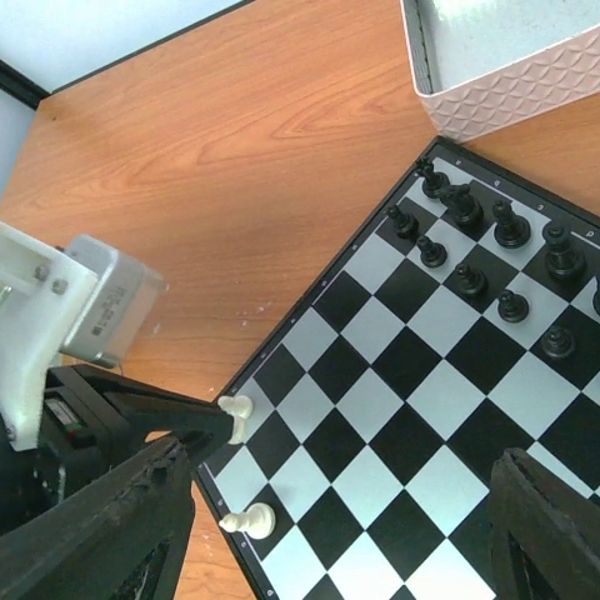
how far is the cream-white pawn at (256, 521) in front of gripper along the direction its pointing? about 4.6 inches
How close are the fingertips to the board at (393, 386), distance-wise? about 7.4 inches
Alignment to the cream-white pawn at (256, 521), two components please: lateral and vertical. 2.0 inches left / 6.7 inches down
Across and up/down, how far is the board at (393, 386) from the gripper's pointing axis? 1.1 inches right / 4.0 inches down
